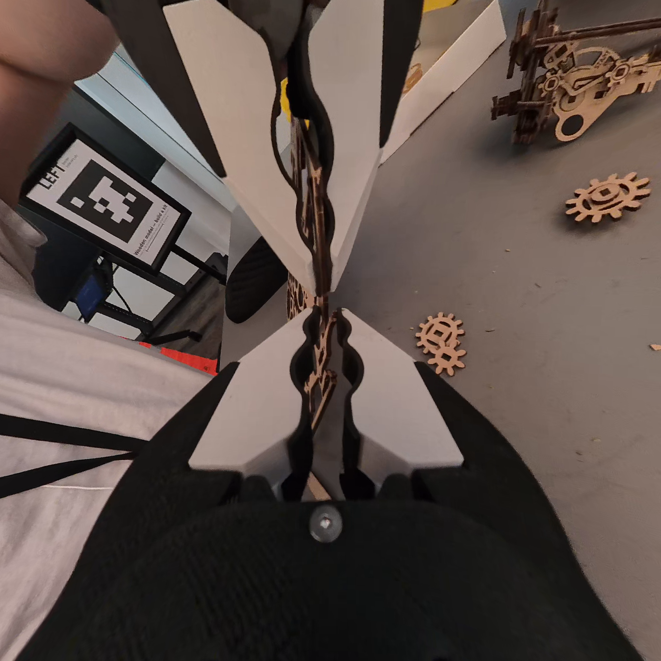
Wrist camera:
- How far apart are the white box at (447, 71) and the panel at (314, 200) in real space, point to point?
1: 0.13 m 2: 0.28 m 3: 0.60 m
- 2
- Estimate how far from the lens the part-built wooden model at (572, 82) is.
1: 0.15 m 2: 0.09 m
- 1
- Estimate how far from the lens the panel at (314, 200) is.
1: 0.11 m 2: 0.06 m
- 1
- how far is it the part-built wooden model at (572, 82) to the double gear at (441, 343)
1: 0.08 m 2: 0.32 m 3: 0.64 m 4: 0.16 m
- 4
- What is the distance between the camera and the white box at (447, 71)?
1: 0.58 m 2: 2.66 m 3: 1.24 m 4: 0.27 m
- 4
